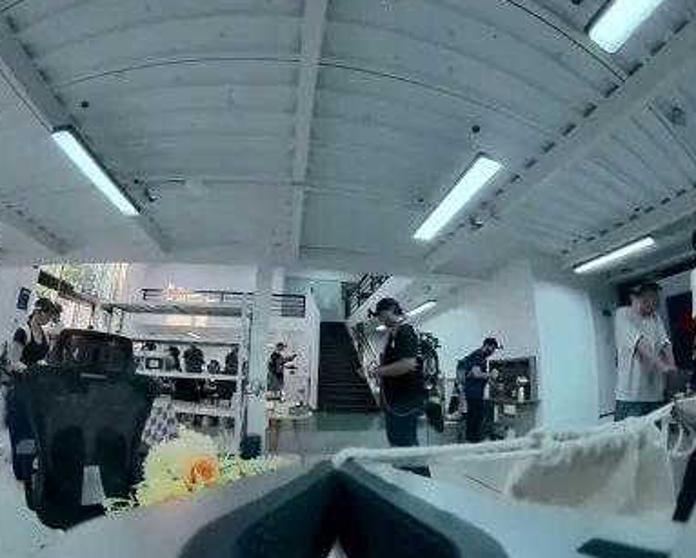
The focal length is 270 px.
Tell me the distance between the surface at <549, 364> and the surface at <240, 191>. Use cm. ~446.3 cm
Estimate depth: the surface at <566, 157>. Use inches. Roughly 74.3 in.
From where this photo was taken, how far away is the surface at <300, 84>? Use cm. Looks like 152.1 cm.
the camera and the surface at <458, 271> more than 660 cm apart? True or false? False
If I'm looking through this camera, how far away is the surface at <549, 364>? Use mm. That's 3241 mm.
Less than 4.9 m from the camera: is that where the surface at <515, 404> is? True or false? True
